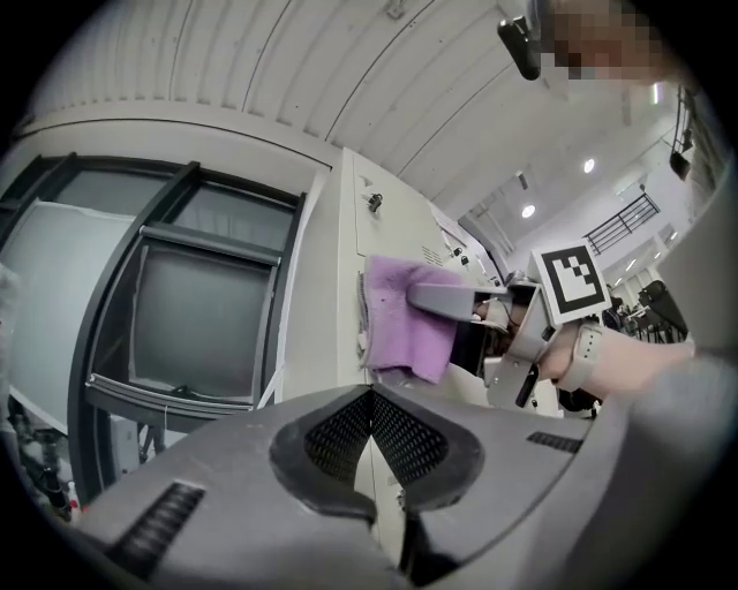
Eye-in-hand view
Input: Could you estimate how far the cloth near (401, 318) is from the camera? [centimetres] A rough figure will do.
Output: 19 cm
Input: Say how far the cloth near (401, 318) is from pixel (374, 364). [centimetres] A rough figure will do.
Output: 6 cm
Input: As seen in the photo, which lies farther from the camera: pixel (491, 251) or pixel (311, 413)?
Output: pixel (491, 251)
Input: How far do you reckon pixel (228, 302) is from pixel (311, 413)? [centimetres] A rough figure will do.
Output: 97 cm
Input: Estimate, in the real 3D scene, the distance from pixel (295, 216) to pixel (491, 251). [centimetres] A rough figure will do.
Output: 621 cm
Input: If I'm looking through this camera, how far away is pixel (228, 302)? [centimetres] A rough figure will do.
Output: 75 cm
Input: Does the camera see pixel (295, 216) from a shorter distance than pixel (374, 364)?
Output: no
Input: Of pixel (278, 275) and pixel (422, 343), which sits deeper in the scene?
Output: pixel (278, 275)
